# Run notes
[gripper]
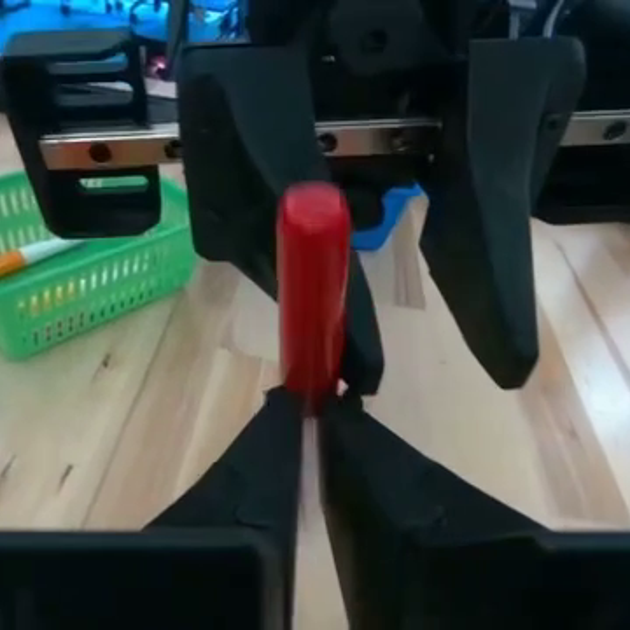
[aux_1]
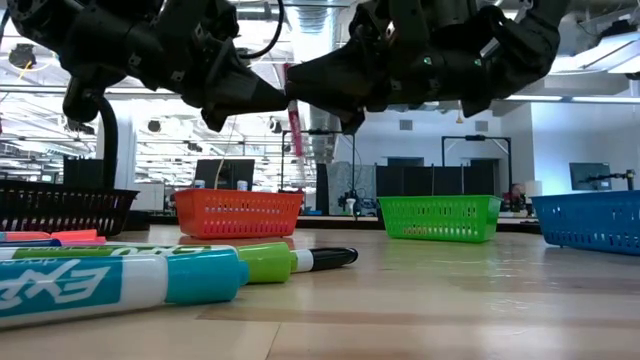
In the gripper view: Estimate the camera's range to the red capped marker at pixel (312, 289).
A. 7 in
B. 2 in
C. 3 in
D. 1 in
C

